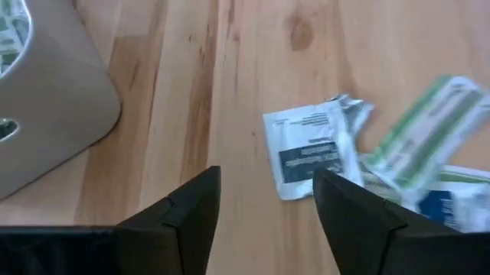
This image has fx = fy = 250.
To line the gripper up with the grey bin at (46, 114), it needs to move 11.6 centimetres left.
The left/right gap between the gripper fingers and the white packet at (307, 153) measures 2.8 centimetres right.
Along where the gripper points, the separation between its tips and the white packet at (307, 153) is 4.8 centimetres.
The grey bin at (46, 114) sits 12.9 centimetres from the camera.
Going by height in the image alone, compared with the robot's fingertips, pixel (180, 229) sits lower.
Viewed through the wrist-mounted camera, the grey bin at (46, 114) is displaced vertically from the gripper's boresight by 2.3 centimetres up.
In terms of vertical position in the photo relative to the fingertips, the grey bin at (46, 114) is further up.
